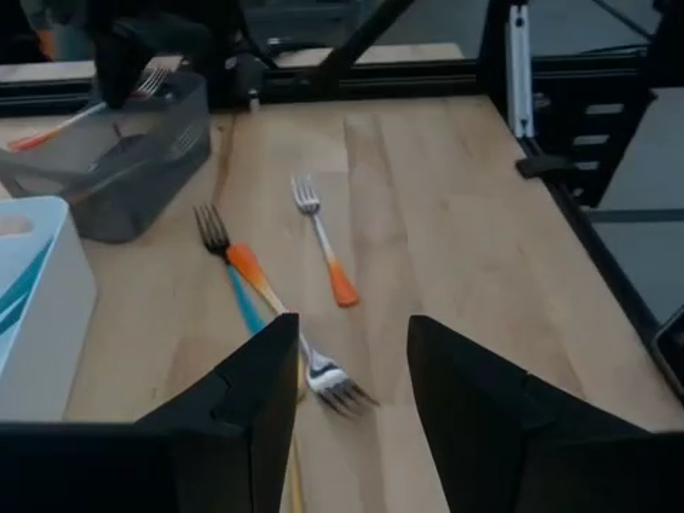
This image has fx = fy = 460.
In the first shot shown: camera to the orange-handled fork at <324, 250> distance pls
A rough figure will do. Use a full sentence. Seen from the camera, the orange-handled fork at <324, 250> lies at a depth of 41 centimetres.
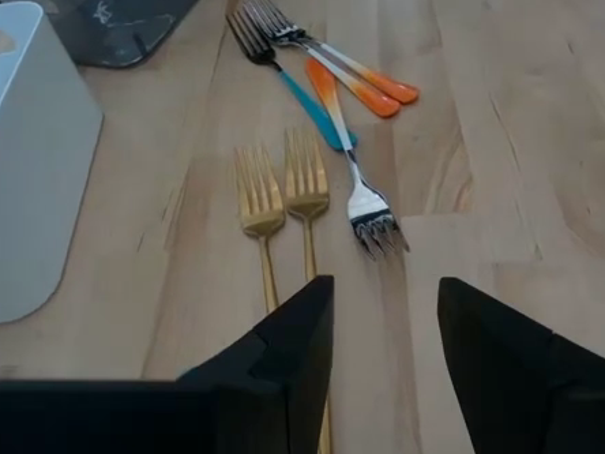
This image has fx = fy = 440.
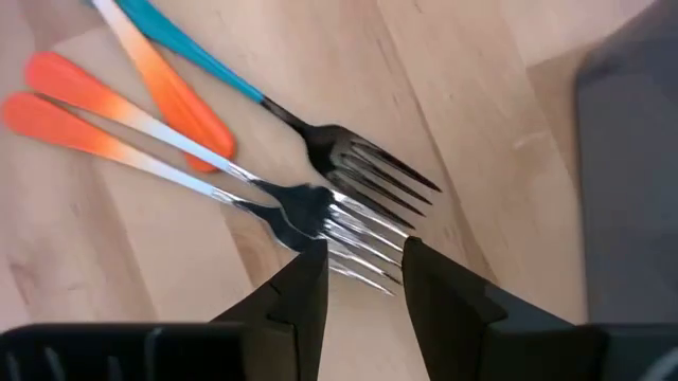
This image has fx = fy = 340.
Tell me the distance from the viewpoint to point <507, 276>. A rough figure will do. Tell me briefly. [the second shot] The picture puts point <507, 276> at a depth of 22 centimetres.
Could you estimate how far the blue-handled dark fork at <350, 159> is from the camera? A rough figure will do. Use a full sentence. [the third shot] In camera coordinates, the blue-handled dark fork at <350, 159> has a depth of 14 centimetres.
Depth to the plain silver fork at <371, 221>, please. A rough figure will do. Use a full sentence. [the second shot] The range from the camera to the plain silver fork at <371, 221> is 26 centimetres.
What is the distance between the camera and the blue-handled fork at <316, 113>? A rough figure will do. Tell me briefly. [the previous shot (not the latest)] The depth of the blue-handled fork at <316, 113> is 32 centimetres.
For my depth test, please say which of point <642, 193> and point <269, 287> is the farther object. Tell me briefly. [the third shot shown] For point <642, 193> versus point <269, 287>, the deeper object is point <642, 193>.
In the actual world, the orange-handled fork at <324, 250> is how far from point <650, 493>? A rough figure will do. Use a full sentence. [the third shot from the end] The straight-line distance between the orange-handled fork at <324, 250> and point <650, 493> is 37 centimetres.
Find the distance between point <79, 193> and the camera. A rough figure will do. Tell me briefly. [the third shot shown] The z-distance from the camera to point <79, 193> is 14 centimetres.
